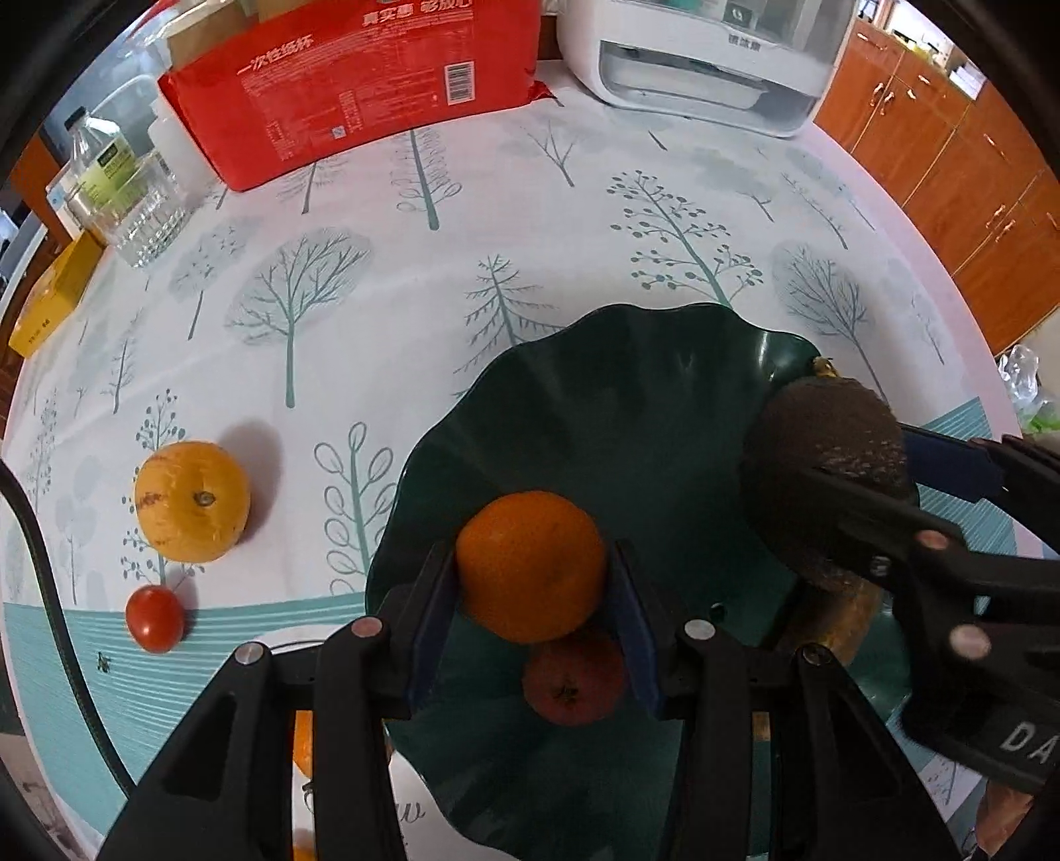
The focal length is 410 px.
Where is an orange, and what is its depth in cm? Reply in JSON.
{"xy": [531, 557], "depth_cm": 9.9}
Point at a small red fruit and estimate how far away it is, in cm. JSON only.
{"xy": [572, 677], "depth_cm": 10.6}
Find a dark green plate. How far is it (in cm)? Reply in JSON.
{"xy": [627, 414], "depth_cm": 15.4}
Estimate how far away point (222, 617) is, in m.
0.136
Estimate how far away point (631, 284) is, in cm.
19.1
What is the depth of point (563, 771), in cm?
11.4
